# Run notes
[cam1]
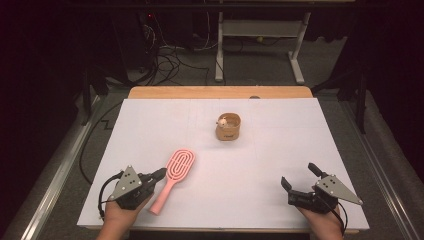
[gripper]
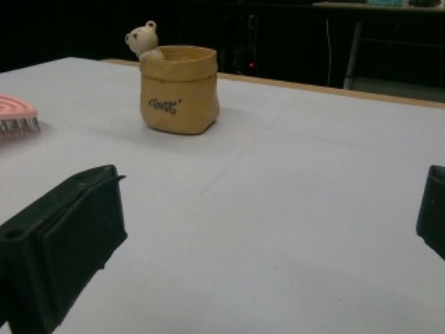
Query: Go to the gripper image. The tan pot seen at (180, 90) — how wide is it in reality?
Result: Around 3.1 inches, I'd say.
